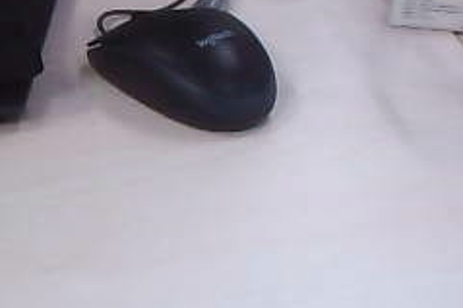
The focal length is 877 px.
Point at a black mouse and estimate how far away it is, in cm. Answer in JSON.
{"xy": [190, 64], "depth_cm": 39.4}
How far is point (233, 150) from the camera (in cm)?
39.2
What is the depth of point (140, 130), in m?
0.41
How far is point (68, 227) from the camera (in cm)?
34.9
